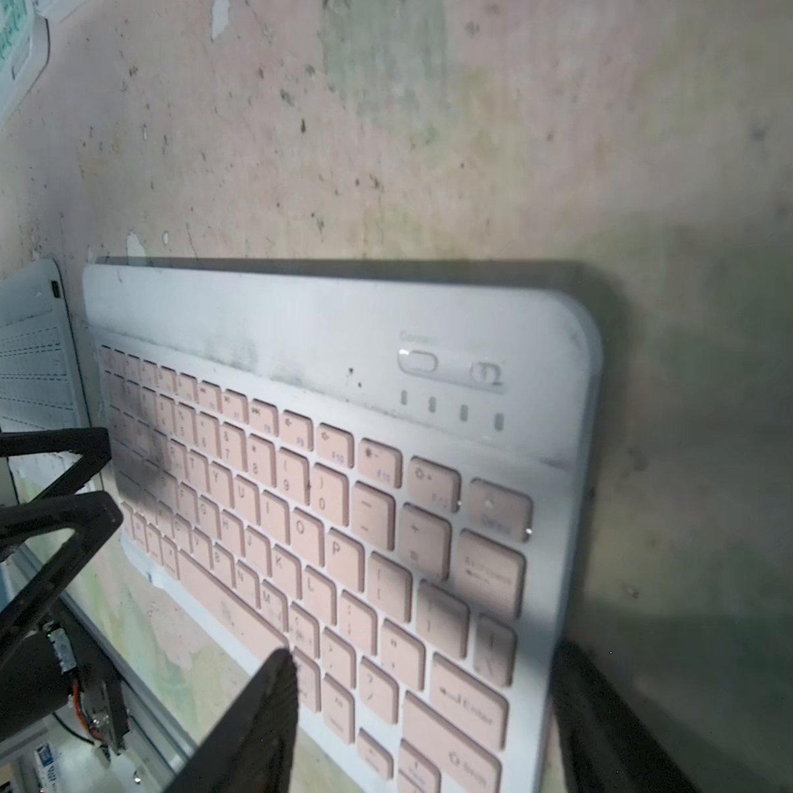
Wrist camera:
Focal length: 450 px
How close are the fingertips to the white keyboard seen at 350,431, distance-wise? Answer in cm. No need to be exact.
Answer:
5 centimetres
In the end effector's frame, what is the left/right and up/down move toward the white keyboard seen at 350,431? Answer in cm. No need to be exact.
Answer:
left: 2 centimetres; up: 3 centimetres
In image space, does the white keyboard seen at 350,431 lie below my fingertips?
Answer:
no
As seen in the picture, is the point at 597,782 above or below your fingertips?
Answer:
below
